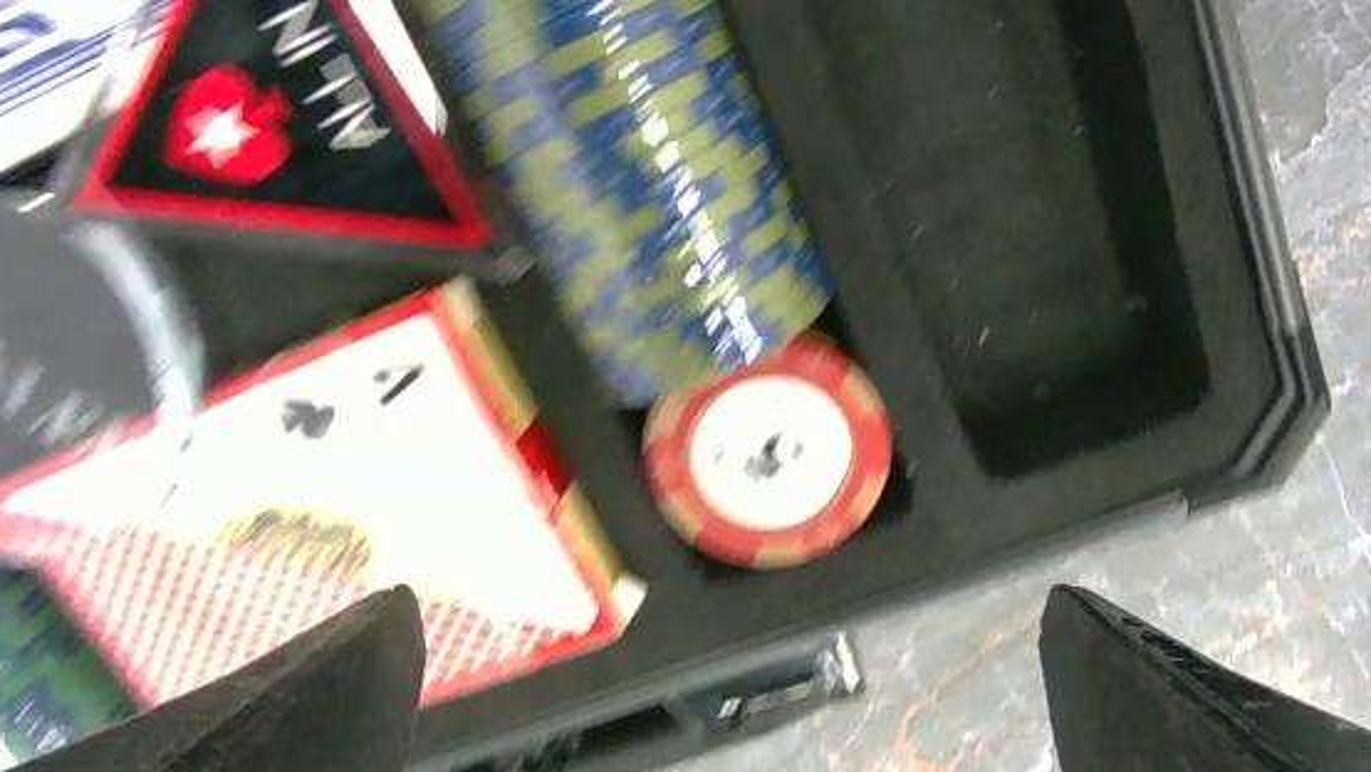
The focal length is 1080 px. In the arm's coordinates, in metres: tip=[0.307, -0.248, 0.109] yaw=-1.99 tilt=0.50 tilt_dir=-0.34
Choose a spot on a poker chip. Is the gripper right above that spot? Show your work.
Poker chip: pixel (768, 449)
Where the gripper would land: (741, 509)
Error right in the image ≈ 0.005 m
Error up in the image ≈ 0.011 m
Image right, in the arm's axes = (cos(yaw), sin(yaw)) = (cos(-1.99), sin(-1.99)) = (-0.407, -0.913)
Image up, in the arm's axes = (-sin(yaw), cos(yaw)) = (0.913, -0.407)
Move = error right × image right + error up × image up = 0.005 × (-0.407, -0.913) + 0.011 × (0.913, -0.407) = (0.008, -0.009) m
New position = tip + move = (0.307, -0.248) + (0.008, -0.009) = (0.315, -0.257) m
Length of the move = √(0.008² + (-0.009)²) = 0.012 m
Lined up (within 0.02 m)? 0.012 < 0.02, so yes
